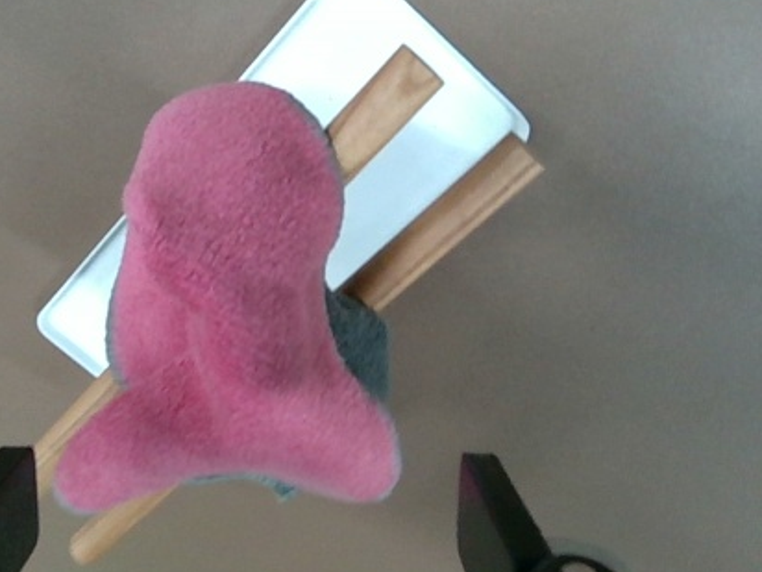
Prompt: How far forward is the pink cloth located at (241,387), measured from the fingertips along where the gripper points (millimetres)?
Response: approximately 9 mm

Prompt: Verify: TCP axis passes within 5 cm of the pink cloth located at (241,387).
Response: yes

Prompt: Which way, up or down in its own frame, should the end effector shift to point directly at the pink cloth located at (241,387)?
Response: up

